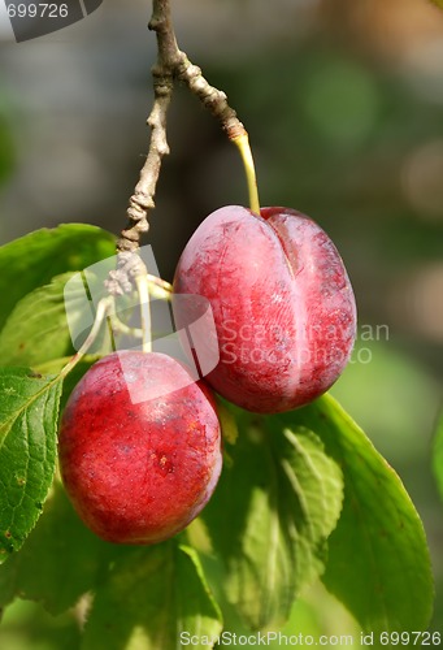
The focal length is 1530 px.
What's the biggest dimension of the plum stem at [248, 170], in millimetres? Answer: 18 millimetres.
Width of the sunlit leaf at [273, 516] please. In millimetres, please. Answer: 32 millimetres.
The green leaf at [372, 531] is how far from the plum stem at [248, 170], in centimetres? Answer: 9.3 centimetres.
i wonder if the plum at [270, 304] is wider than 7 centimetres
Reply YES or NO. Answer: NO.
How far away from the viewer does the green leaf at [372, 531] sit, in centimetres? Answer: 36.8 centimetres.
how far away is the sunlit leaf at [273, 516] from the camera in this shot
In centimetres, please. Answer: 37.6 centimetres.
